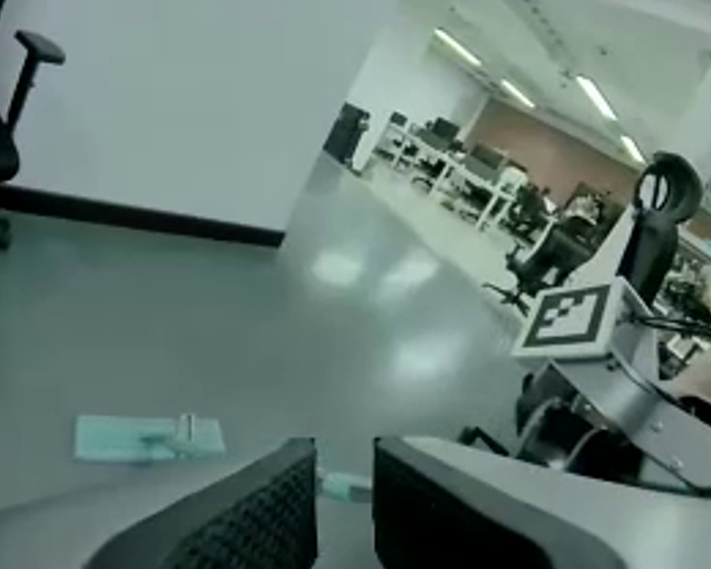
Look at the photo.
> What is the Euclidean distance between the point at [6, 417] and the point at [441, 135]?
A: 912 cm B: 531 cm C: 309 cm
B: 531 cm
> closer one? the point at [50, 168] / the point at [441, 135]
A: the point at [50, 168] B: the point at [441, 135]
A: the point at [50, 168]
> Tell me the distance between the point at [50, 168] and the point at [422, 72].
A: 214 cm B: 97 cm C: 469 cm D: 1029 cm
C: 469 cm
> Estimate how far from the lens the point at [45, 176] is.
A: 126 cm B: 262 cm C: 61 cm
A: 126 cm
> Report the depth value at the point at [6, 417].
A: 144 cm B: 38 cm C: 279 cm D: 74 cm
D: 74 cm
